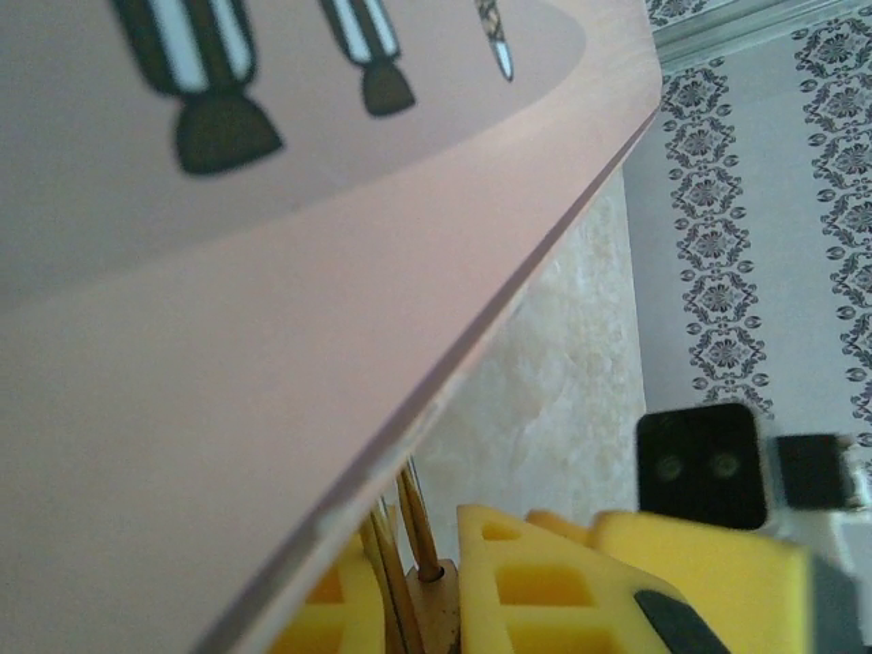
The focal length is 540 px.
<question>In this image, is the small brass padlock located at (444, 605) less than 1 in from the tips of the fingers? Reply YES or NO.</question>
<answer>YES</answer>
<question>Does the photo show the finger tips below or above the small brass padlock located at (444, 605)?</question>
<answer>above</answer>
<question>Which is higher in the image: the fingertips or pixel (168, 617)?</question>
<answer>the fingertips</answer>
